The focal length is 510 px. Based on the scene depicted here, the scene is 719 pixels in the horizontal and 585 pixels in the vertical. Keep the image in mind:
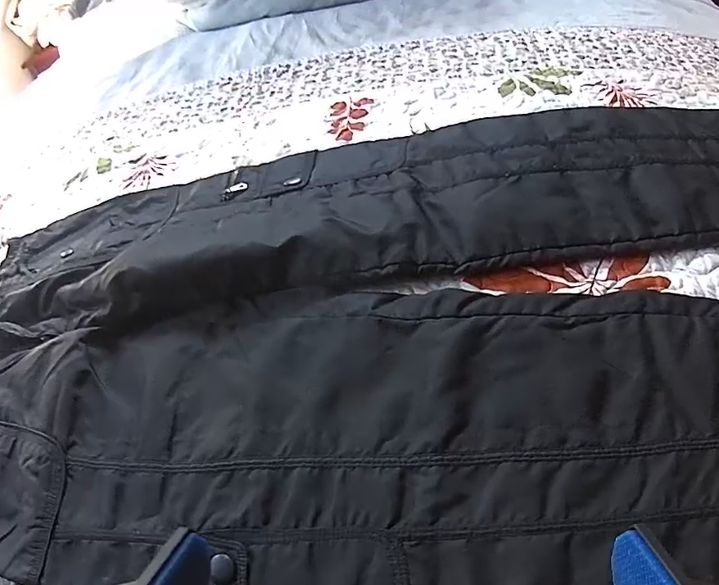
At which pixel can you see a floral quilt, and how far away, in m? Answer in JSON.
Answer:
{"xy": [576, 74], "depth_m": 0.545}

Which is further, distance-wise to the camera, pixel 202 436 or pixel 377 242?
pixel 377 242

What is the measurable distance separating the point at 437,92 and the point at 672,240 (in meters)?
0.35

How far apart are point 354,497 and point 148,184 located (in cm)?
49.1

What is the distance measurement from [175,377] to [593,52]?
0.65 m

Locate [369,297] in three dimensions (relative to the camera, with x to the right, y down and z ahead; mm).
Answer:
(7, 3, 339)

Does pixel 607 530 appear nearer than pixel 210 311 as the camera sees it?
Yes

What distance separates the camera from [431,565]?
0.22 meters

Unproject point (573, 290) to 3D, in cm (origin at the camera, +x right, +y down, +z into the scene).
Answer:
(14.3, -0.5, 31.6)

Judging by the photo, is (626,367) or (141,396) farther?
(141,396)

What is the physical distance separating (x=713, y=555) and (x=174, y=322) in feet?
1.26

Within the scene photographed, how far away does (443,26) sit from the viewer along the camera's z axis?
29.21 inches

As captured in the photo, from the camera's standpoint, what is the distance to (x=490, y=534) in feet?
0.73

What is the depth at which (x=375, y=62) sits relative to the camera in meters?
0.69

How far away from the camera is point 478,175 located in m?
0.40

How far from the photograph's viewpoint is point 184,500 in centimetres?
27.3

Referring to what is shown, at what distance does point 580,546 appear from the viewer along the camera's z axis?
20.5 centimetres

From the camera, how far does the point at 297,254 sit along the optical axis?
359 millimetres
